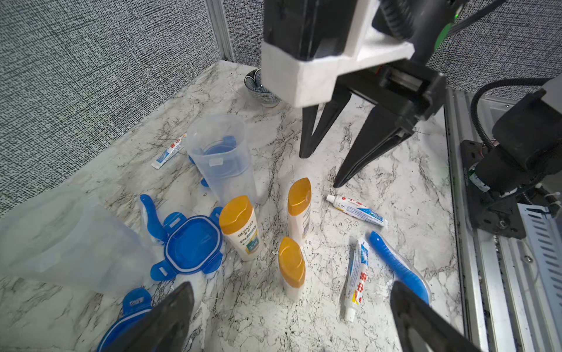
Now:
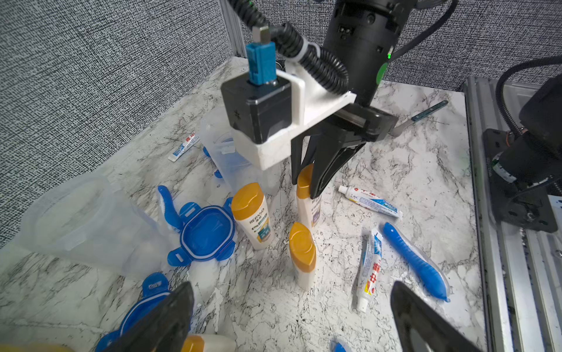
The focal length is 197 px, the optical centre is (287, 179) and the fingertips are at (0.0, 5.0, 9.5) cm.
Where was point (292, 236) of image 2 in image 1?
[282, 251]
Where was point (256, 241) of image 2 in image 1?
[244, 253]
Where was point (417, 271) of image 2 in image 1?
[402, 279]
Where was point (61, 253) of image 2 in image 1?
[31, 275]
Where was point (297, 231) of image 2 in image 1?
[286, 246]
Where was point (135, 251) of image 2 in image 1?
[115, 266]
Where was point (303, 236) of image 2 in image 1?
[293, 251]
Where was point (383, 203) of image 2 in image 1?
[369, 212]
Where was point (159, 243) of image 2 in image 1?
[141, 257]
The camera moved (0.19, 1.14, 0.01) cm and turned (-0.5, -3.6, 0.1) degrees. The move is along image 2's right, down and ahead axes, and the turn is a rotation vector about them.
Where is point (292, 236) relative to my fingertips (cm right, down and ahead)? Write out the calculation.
Match in image 1: (282, 251)
Lens distortion: small
Corrected for the turn = (282, 251) rotated by (0.5, 3.6, -0.1) degrees = (295, 249)
Shift in y = 249 − 236 = 13 px
Pixels from centre = 249 − 179 = 70 px
Depth = (focal length × move down − pixels from centre × move ahead) / shift = (197 × 1.14 − 70 × 0.01) / 13 = (224.58 − 0.7) / 13 = 223.88 / 13 = 17.2 cm
Right of the camera ≈ 0.5 cm
Down from the camera ≈ 4.7 cm
From the fingertips = (right, down, depth) − fingertips = (0.5, 4.7, 17.2) − (0.0, 5.0, 9.5) = (0.5, -0.3, 7.7) cm
Between the fingers? no
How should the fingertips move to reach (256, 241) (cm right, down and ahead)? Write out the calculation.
Match in image 1: (244, 253)
Lens distortion: small
Corrected for the turn = (244, 253) rotated by (0.5, 3.6, -0.1) degrees = (257, 250)
Shift in y = 250 − 241 = 9 px, too small to triangulate
Depth ≈ 26.7 cm
Right of the camera ≈ -4.2 cm
Down from the camera ≈ 8.0 cm
From the fingertips = (right, down, depth) − fingertips = (-4.2, 8.0, 26.7) − (0.0, 5.0, 9.5) = (-4.2, 3.0, 17.2) cm
Between the fingers? no
